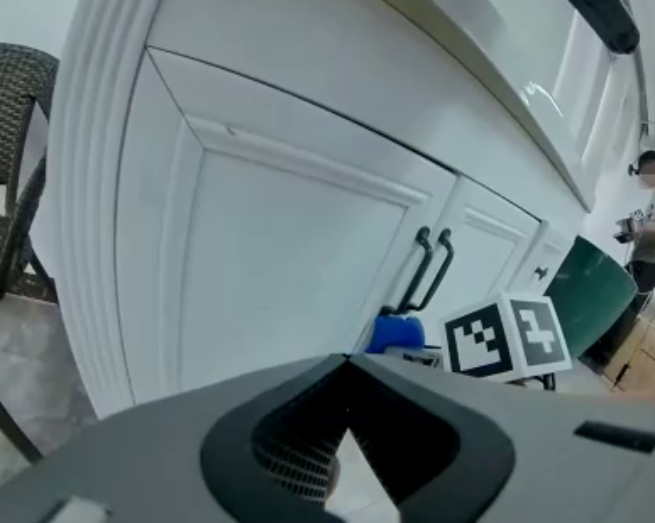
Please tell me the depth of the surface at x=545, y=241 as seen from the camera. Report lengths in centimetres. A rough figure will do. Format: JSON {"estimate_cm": 41}
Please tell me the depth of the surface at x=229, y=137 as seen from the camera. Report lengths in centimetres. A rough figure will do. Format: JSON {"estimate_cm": 15}
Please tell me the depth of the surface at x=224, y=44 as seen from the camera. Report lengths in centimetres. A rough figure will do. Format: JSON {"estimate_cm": 12}
